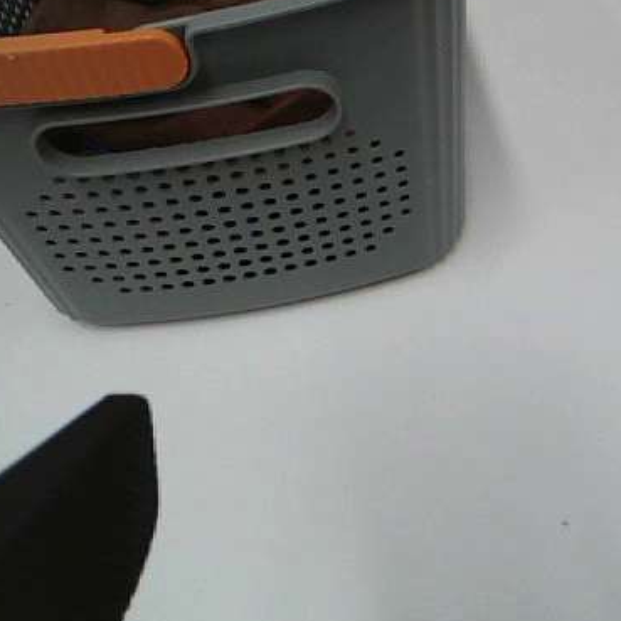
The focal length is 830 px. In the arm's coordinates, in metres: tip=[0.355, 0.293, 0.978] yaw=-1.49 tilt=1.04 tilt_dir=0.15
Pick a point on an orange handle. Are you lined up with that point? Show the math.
Orange handle: at (22, 63)
Where the gripper would land, going straight down: below the picture
Gap right in the picture ≈ -0.141 m
Gap up in the picture ≈ 0.179 m
Picture right, in the arm's axes = (cos(yaw), sin(yaw)) = (cos(-1.49), sin(-1.49)) = (0.081, -0.997)
Picture up, in the arm's axes = (-sin(yaw), cos(yaw)) = (0.997, 0.081)
Move = gap right × picture right + gap up × picture up = -0.141 × (0.081, -0.997) + 0.179 × (0.997, 0.081) = (0.167, 0.155) m
New position = tip + move = (0.355, 0.293) + (0.167, 0.155) = (0.522, 0.448) m
Distance to move = √(0.167² + 0.155²) = 0.228 m
Lined up (within 0.02 m)? 0.228 ≥ 0.02, so no
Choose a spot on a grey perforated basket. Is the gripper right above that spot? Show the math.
Grey perforated basket: at (241, 209)
Where the gripper would land, going straight down: below the picture
Gap right in the picture ≈ -0.089 m
Gap up in the picture ≈ 0.193 m
Picture right, in the arm's axes = (cos(yaw), sin(yaw)) = (cos(-1.49), sin(-1.49)) = (0.081, -0.997)
Picture up, in the arm's axes = (-sin(yaw), cos(yaw)) = (0.997, 0.081)
Move = gap right × picture right + gap up × picture up = -0.089 × (0.081, -0.997) + 0.193 × (0.997, 0.081) = (0.185, 0.104) m
New position = tip + move = (0.355, 0.293) + (0.185, 0.104) = (0.540, 0.397) m
Distance to move = √(0.185² + 0.104²) = 0.212 m
Lined up (within 0.02 m)? 0.212 ≥ 0.02, so no
